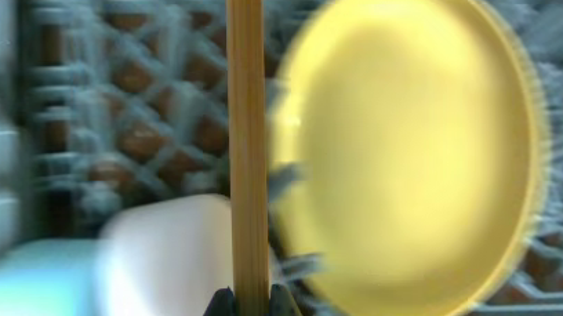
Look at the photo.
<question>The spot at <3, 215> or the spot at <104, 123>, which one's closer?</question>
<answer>The spot at <3, 215>.</answer>
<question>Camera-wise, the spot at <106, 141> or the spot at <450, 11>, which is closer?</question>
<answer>The spot at <450, 11>.</answer>
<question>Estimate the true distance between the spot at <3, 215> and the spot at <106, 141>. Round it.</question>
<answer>Approx. 4 inches.</answer>
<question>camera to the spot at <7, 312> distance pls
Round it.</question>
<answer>Approx. 7 inches.</answer>
